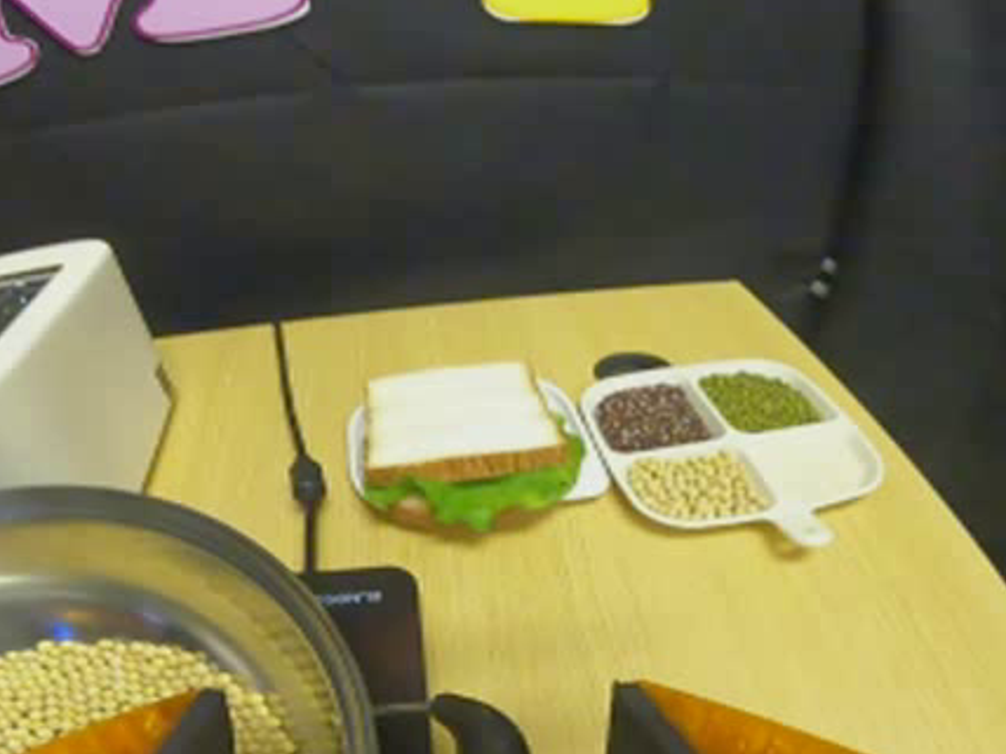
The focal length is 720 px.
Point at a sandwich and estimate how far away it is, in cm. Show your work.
Position in the image: (473, 456)
Edges: (365, 447), (581, 447)
Apparent size = 581 - 365 = 216 px
Real size ~ 11.1 cm
Depth = focal length * real size / apparent size = 720 * 11.1 / 216 = 37.0 cm
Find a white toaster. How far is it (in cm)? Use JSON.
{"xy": [3, 398], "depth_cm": 29.3}
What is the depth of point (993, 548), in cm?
64.3
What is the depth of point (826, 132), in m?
0.588
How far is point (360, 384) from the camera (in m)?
0.497
